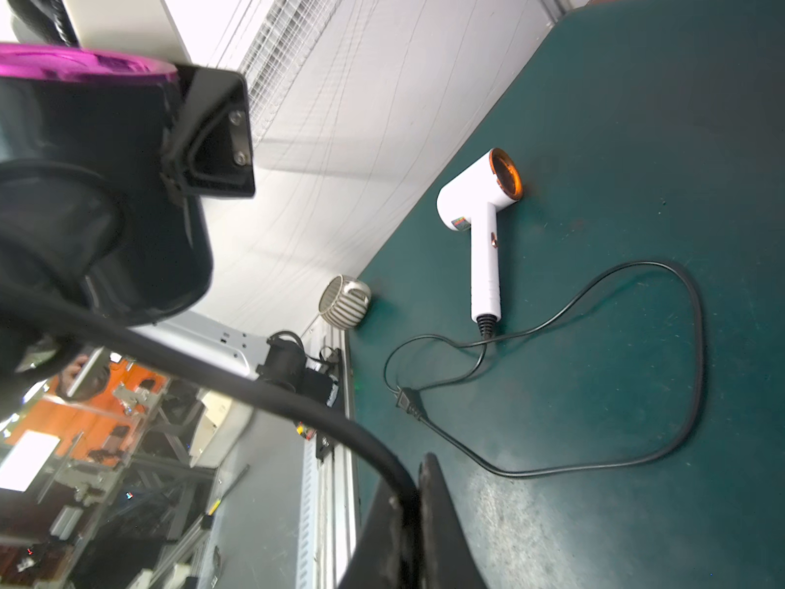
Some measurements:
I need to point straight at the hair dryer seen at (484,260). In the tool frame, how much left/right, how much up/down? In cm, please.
9.9 right, 7.6 down
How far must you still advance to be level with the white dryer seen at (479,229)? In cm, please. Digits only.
37.7
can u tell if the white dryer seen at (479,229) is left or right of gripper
right
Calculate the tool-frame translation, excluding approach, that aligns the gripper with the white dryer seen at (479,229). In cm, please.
9.7 right, 4.9 down
